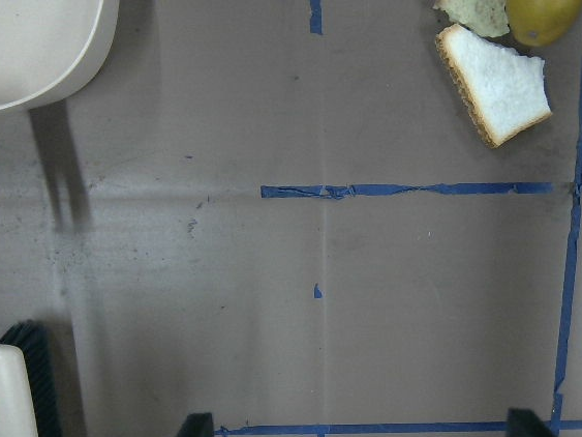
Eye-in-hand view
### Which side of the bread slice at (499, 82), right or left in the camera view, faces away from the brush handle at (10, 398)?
right

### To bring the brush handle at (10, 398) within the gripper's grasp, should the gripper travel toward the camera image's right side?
no

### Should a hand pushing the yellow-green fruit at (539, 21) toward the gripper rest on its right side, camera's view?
yes

